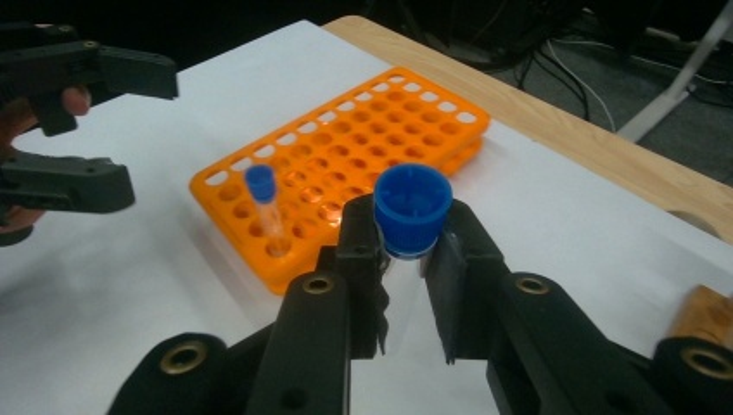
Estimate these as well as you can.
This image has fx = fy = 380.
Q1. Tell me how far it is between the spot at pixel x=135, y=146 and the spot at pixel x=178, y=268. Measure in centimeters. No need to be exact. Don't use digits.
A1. eighteen centimetres

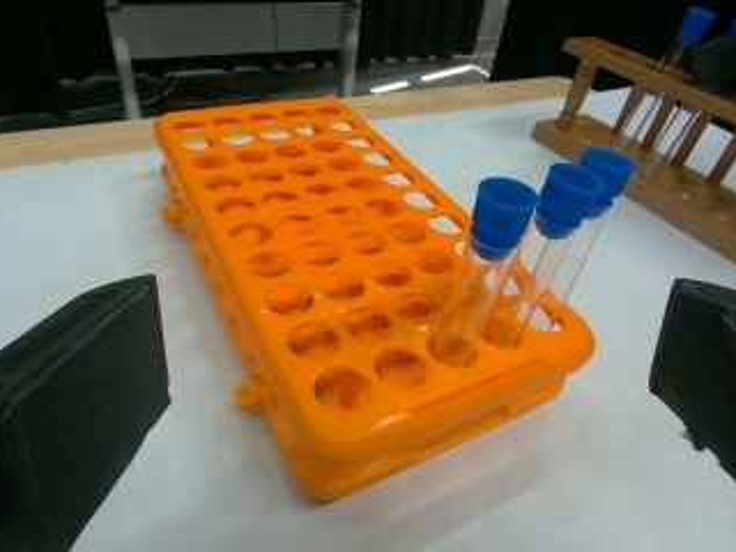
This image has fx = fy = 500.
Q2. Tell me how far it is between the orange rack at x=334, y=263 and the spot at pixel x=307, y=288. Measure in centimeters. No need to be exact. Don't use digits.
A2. two centimetres

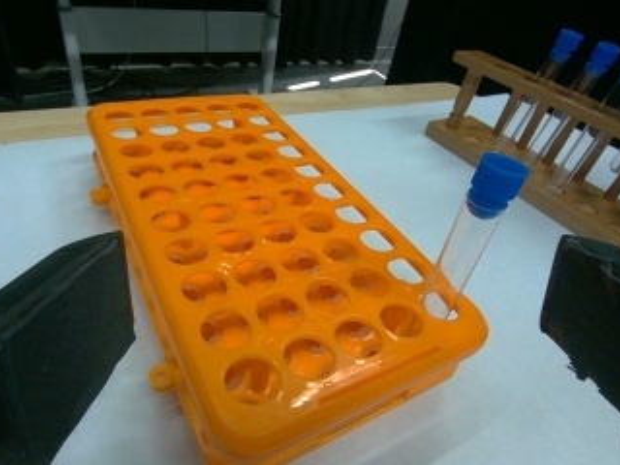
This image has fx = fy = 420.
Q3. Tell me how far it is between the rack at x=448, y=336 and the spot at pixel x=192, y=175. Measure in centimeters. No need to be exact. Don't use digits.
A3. fifteen centimetres

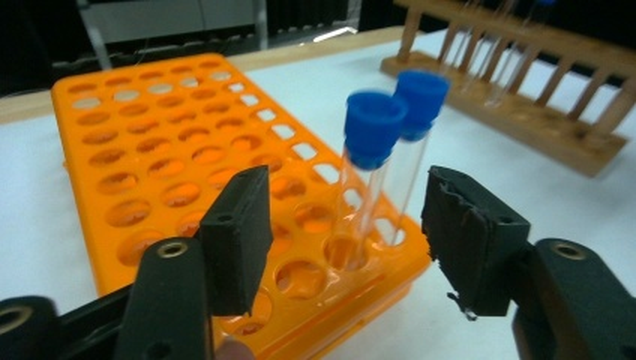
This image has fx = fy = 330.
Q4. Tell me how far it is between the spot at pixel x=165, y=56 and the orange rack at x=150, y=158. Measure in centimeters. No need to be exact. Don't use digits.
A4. one hundred ninety-six centimetres

